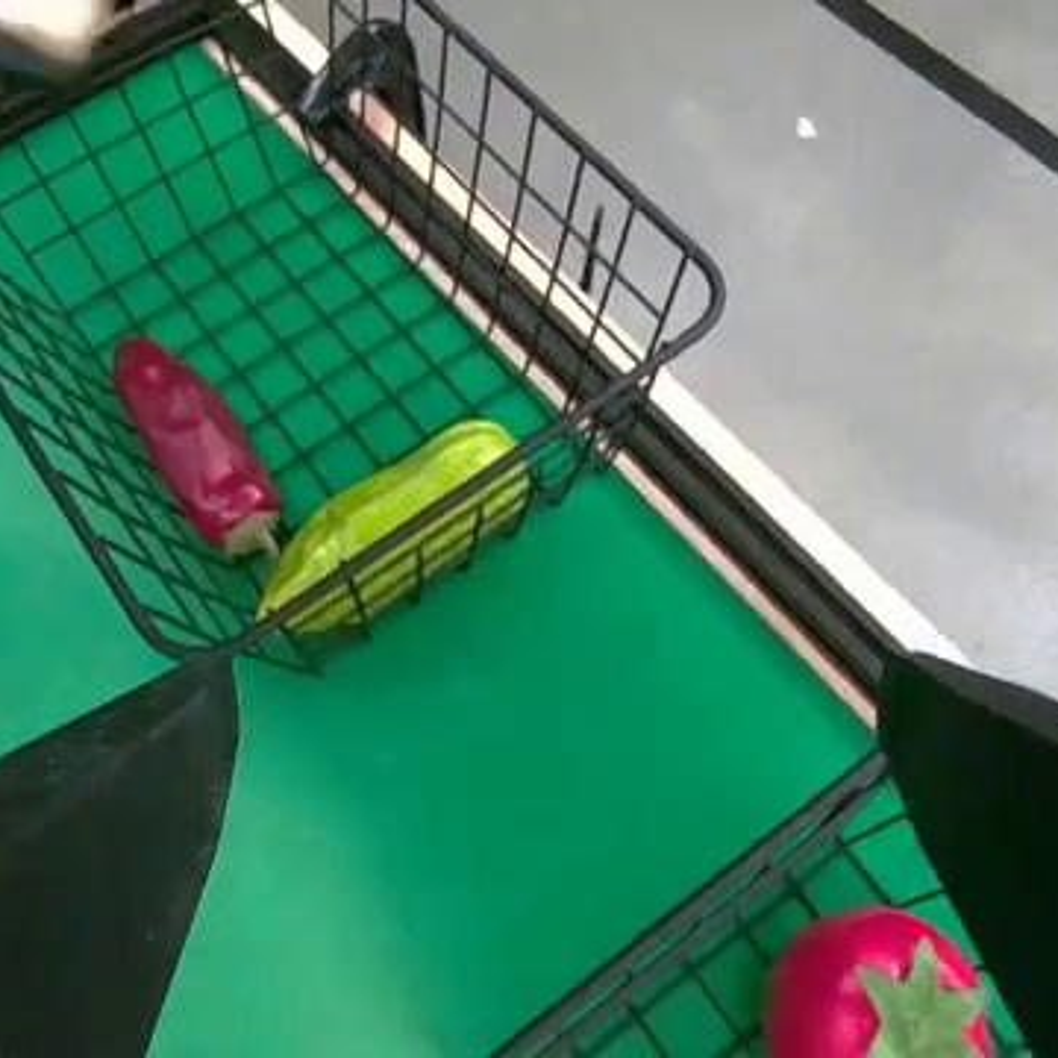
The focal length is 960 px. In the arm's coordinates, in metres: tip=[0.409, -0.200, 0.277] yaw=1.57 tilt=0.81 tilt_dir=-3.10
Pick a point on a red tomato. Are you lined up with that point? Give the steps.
Red tomato: at (874, 994)
Where the gripper would land if lowered straight down: (544, 906)
Error right in the picture ≈ 0.100 m
Error up in the picture ≈ -0.031 m
Picture right, in the arm's axes = (cos(yaw), sin(yaw)) = (cos(1.57), sin(1.57)) = (0.001, 1.000)
Picture up, in the arm's axes = (-sin(yaw), cos(yaw)) = (-1.000, 0.001)
Move = error right × picture right + error up × picture up = 0.100 × (0.001, 1.000) + (-0.031) × (-1.000, 0.001) = (0.031, 0.100) m
Goal = tip + move = (0.409, -0.200) + (0.031, 0.100) = (0.440, -0.100) m
Distance to move = √(0.031² + 0.100²) = 0.105 m
Lined up (within 0.02 m)? 0.105 ≥ 0.02, so no
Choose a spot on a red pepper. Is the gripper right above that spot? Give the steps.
Red pepper: at (183, 415)
Where the gripper would land if lowered straight down: (544, 906)
Error right in the picture ≈ -0.154 m
Error up in the picture ≈ 0.197 m
Picture right, in the arm's axes = (cos(yaw), sin(yaw)) = (cos(1.57), sin(1.57)) = (0.001, 1.000)
Picture up, in the arm's axes = (-sin(yaw), cos(yaw)) = (-1.000, 0.001)
Move = error right × picture right + error up × picture up = -0.154 × (0.001, 1.000) + 0.197 × (-1.000, 0.001) = (-0.197, -0.154) m
Goal = tip + move = (0.409, -0.200) + (-0.197, -0.154) = (0.212, -0.354) m
Distance to move = √((-0.197)² + (-0.154)²) = 0.250 m
Lined up (within 0.02 m)? 0.250 ≥ 0.02, so no
